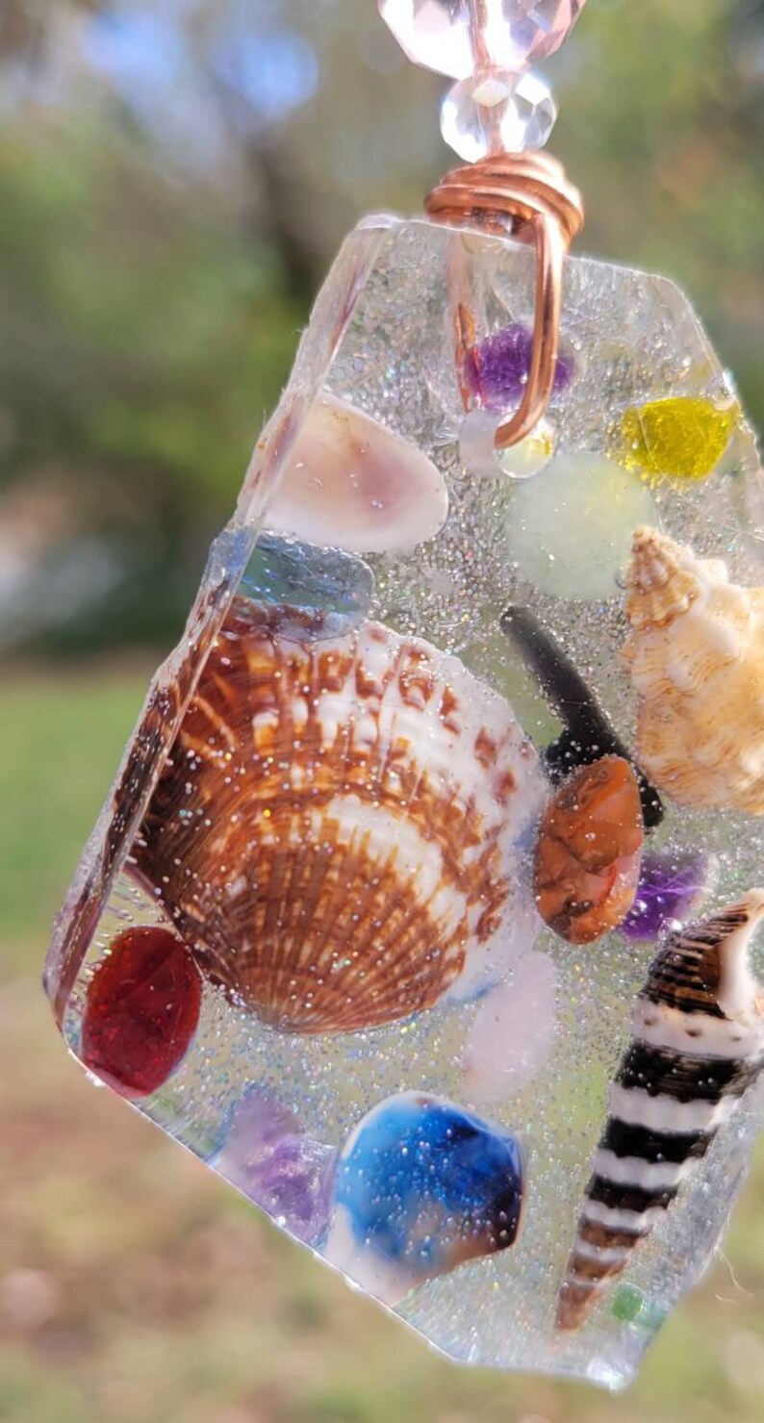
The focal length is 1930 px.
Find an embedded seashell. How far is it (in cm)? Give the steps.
Position in the image: (341, 825)
Endpoints: (293, 611), (387, 1021)
Size in pixels = √((387 − 293)² + (1021 − 611)²) = 421 px
True size ≈ 2.4 cm
Distance = focal length × true size / size in pixels = 1930 × 2.4 / 421 = 11.0 cm
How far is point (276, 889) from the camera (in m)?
0.111
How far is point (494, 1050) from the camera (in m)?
0.118
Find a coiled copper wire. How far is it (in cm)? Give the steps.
Position in the image: (526, 219)
Endpoints: (507, 154), (529, 433)
Size in pixels = √((529 − 507)² + (433 − 154)²) = 280 px
True size ≈ 1.6 cm
Distance = focal length × true size / size in pixels = 1930 × 1.6 / 280 = 11.0 cm
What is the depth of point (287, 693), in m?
0.111
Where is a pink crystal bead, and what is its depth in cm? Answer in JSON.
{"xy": [496, 114], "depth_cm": 11.8}
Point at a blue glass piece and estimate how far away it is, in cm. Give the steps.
Position in the image: (430, 1184)
Endpoints: (341, 1157), (520, 1211)
Size in pixels = √((520 − 341)² + (1211 − 1157)²) = 187 px
True size ≈ 1.1 cm
Distance = focal length × true size / size in pixels = 1930 × 1.1 / 187 = 11.4 cm
